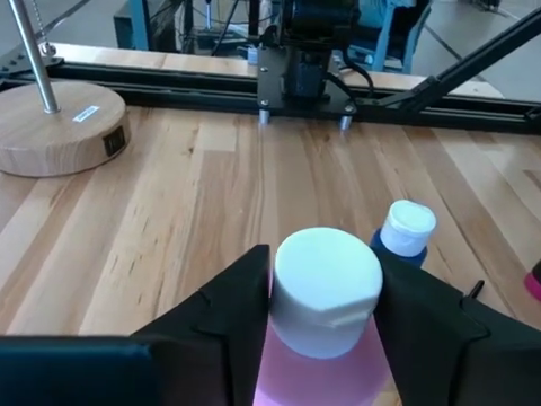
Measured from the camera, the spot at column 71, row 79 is 0.491 m away.
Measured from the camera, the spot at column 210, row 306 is 0.070 m away.
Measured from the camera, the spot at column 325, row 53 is 0.435 m away.
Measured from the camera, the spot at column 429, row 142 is 0.460 m away.
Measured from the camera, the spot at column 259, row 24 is 2.641 m away.
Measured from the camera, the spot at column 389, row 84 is 0.559 m away.
